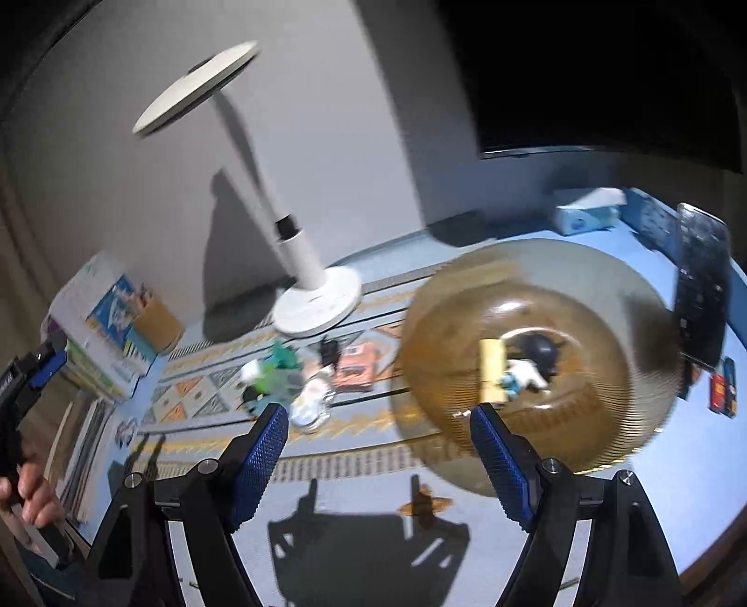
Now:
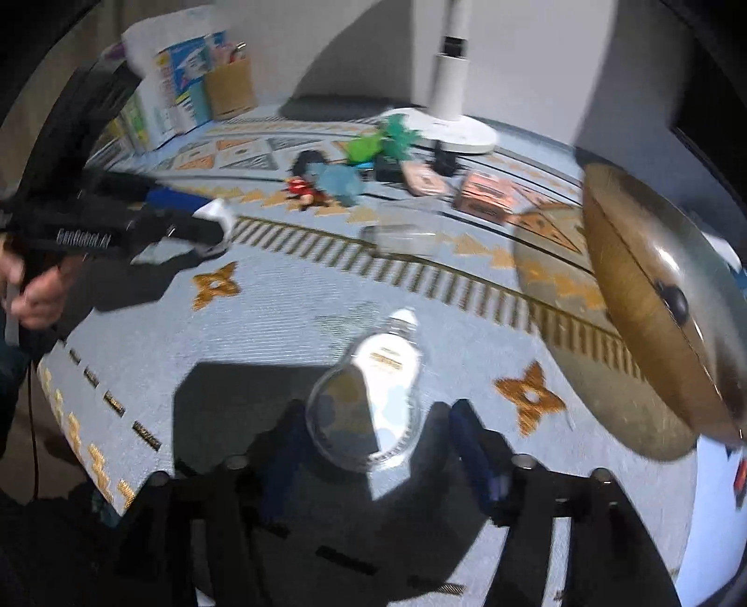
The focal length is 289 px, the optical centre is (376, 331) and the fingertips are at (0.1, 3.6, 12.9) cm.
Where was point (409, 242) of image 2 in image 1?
[324, 442]
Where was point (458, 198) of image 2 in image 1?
[336, 389]
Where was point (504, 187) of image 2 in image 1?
[365, 355]
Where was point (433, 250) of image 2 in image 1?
[339, 440]
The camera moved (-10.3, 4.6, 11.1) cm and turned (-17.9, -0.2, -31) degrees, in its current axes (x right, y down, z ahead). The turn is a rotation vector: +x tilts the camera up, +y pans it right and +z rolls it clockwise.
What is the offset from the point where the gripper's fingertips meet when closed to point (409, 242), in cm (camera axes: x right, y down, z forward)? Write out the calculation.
Match in image 1: (324, 442)
Lens distortion: too large to triangulate
Estimated depth ≈ 17.8 cm
Right of the camera ≈ 2.1 cm
Down from the camera ≈ -5.7 cm
Offset = (right, down, depth) − fingertips = (2.1, -5.7, 17.8) − (0.1, 3.6, 12.9) = (2.0, -9.3, 4.9) cm
Between the fingers? no
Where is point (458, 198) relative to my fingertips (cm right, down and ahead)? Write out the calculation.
Match in image 1: (336, 389)
Lens distortion: too large to triangulate
Estimated depth ≈ 20.8 cm
Right of the camera ≈ 6.6 cm
Down from the camera ≈ -10.7 cm
Offset = (right, down, depth) − fingertips = (6.6, -10.7, 20.8) − (0.1, 3.6, 12.9) = (6.5, -14.3, 7.9) cm
Between the fingers? no
